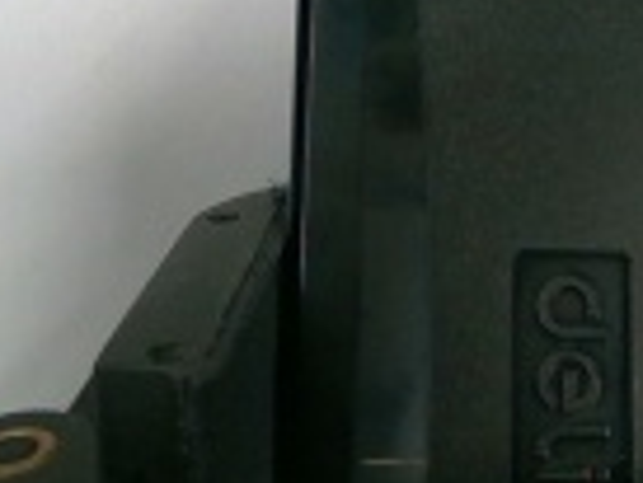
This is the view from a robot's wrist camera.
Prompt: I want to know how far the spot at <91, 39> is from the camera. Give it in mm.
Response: The camera is separated from the spot at <91, 39> by 175 millimeters.

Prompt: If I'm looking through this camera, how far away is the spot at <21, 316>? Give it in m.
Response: In camera coordinates, the spot at <21, 316> has a depth of 0.163 meters.

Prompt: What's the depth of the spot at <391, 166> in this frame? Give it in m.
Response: The camera sees the spot at <391, 166> at a depth of 0.082 meters.

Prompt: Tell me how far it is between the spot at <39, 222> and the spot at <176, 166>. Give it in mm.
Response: The estimated distance from the spot at <176, 166> to the spot at <39, 222> is 22 millimeters.

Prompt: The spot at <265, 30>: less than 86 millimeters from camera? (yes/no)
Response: no

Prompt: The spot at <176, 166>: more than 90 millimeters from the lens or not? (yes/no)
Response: yes

